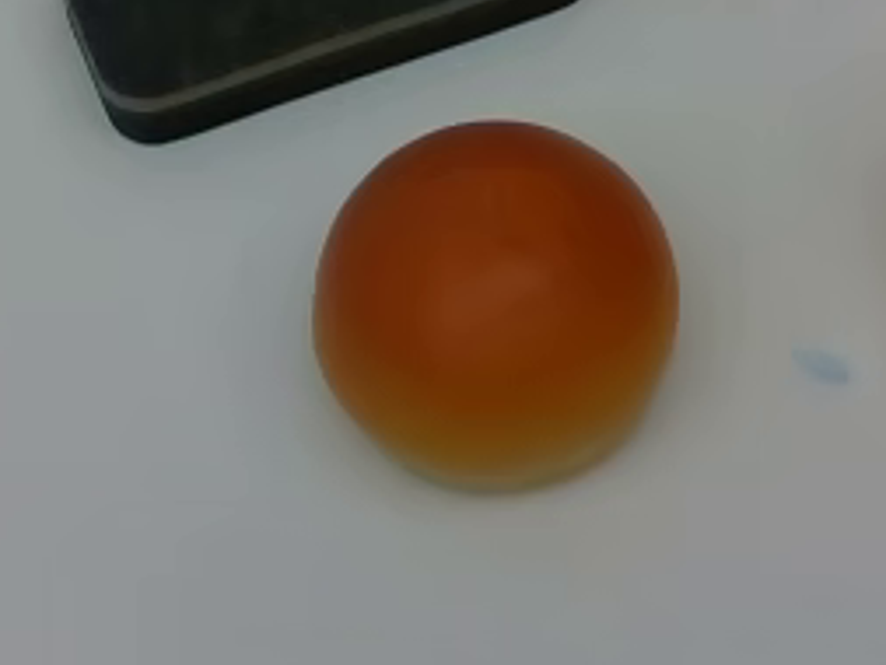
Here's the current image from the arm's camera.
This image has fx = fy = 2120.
Operator: Find the depth of the peach-coloured round fruit. Report lengths in cm.
Robot: 33.8
Operator: Can you tell whether the peach-coloured round fruit is broader than 11 centimeters? (Y/N)
Robot: N.
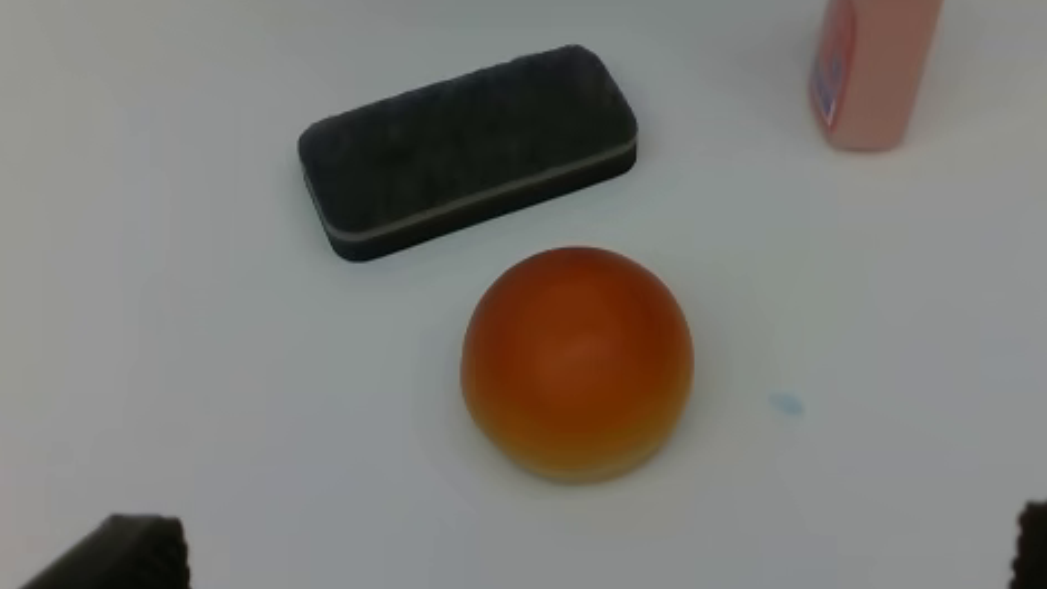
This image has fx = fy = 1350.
Operator: Find the depth of the fruit. Report lengths in cm.
Robot: 37.7
Operator: Can you tell whether the fruit is broader than 4 centimeters? (Y/N)
Robot: Y.
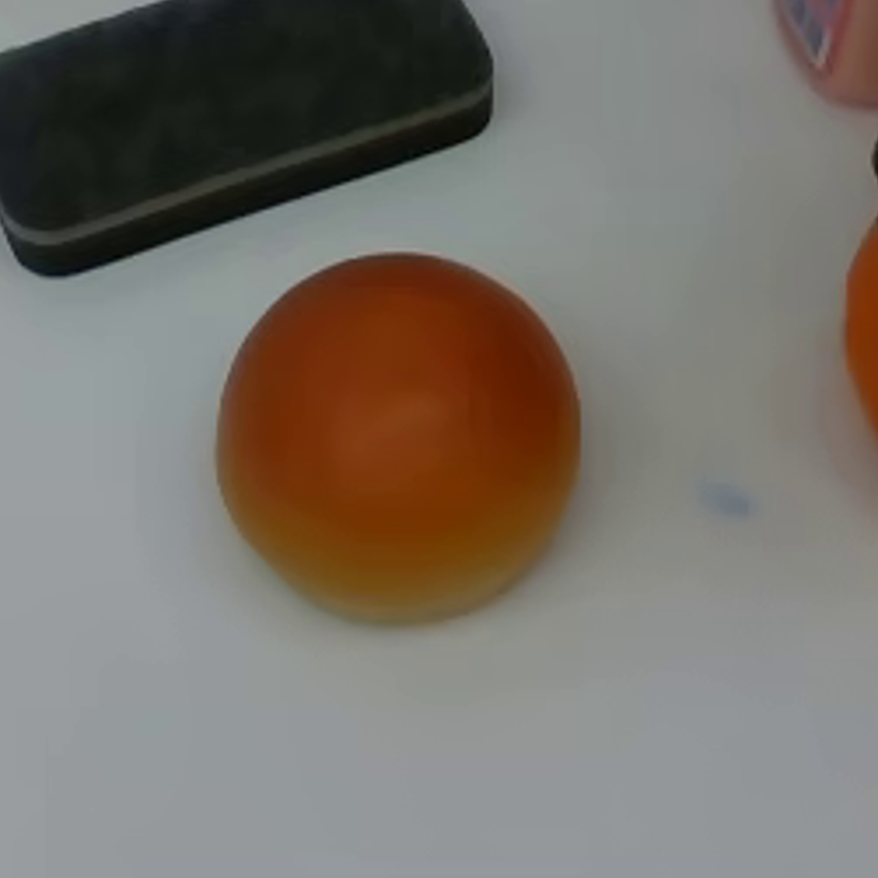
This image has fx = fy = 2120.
Operator: Find the depth of the eraser. Report lengths in cm.
Robot: 45.7
Operator: Can you tell whether the peach fruit is broader than 16 centimeters? (Y/N)
Robot: N.
